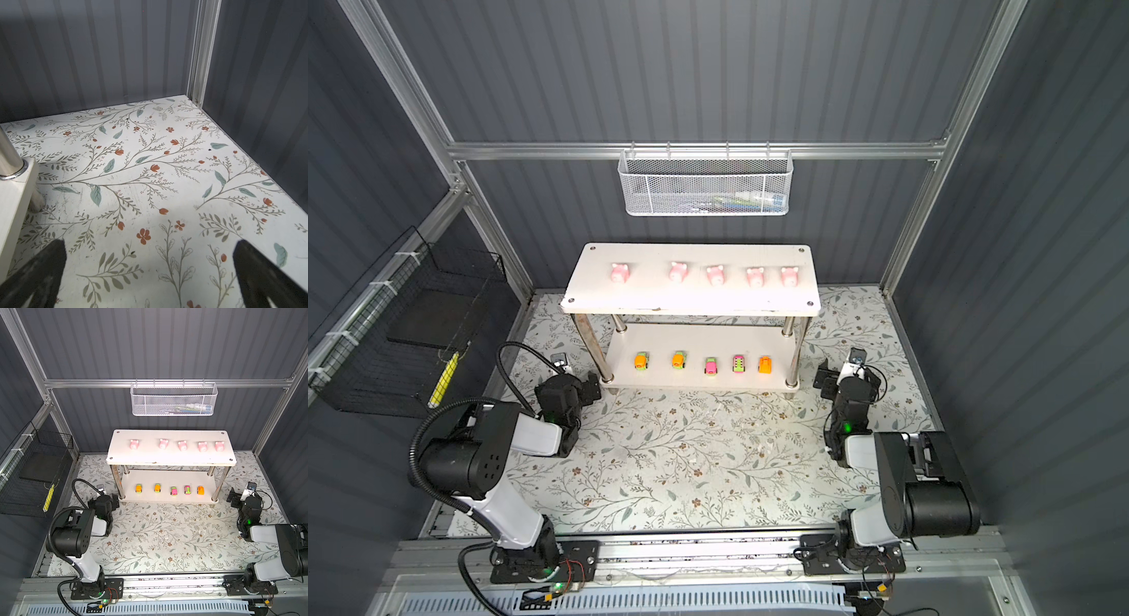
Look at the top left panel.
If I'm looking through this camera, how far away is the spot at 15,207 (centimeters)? Approx. 16 cm
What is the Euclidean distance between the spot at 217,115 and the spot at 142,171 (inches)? Approx. 11 in
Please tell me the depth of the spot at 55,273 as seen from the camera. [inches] Approx. 3 in
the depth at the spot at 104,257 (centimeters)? Approx. 19 cm
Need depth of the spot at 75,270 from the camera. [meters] Approx. 0.18 m
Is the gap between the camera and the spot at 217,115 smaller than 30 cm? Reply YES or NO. NO
